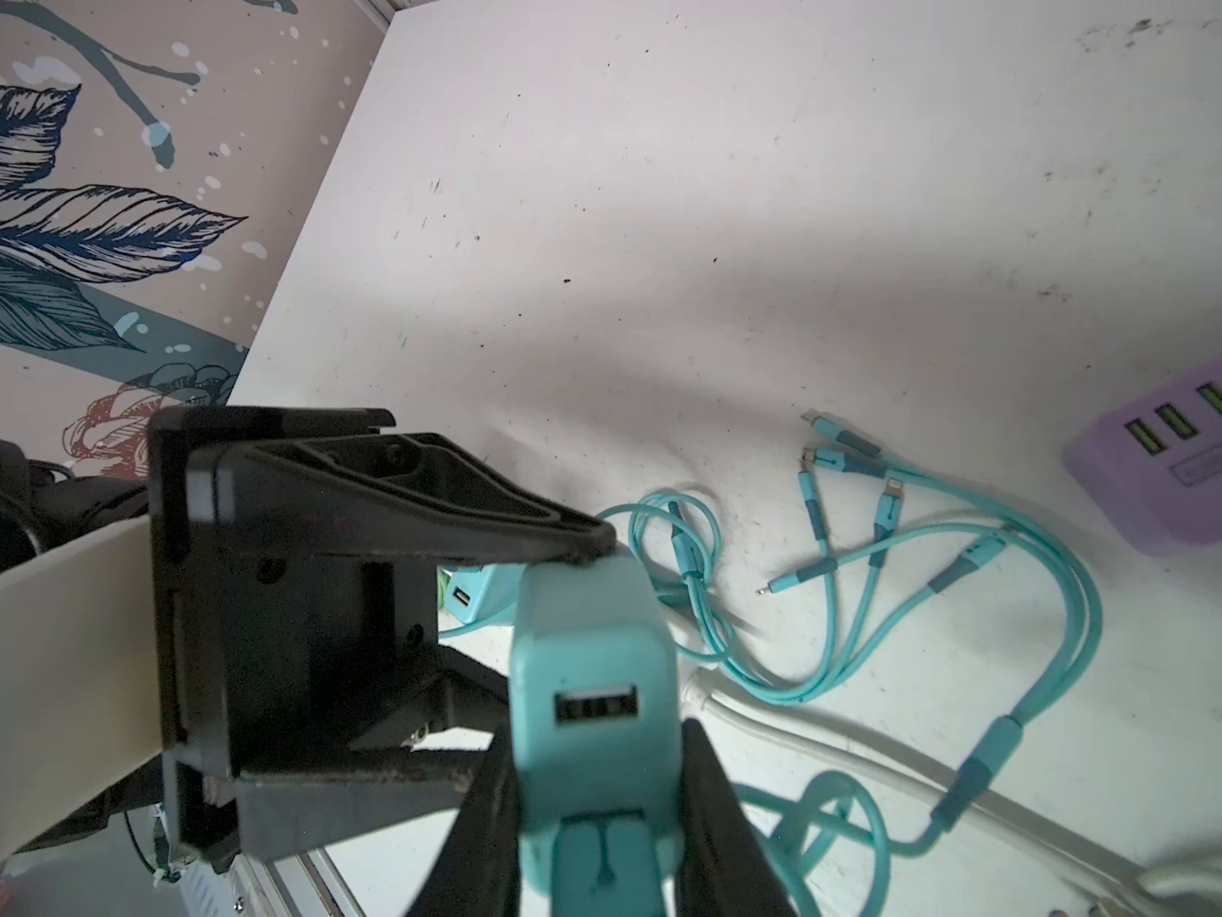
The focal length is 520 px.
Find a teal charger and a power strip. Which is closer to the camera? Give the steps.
Teal charger: at (595, 670), depth ≈ 7.6 cm
Power strip: at (1160, 485), depth ≈ 17.4 cm
Comparison: 7.6 < 17.4
Closer: teal charger
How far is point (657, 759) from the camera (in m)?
0.077
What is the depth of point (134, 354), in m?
0.593
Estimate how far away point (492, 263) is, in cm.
42.8
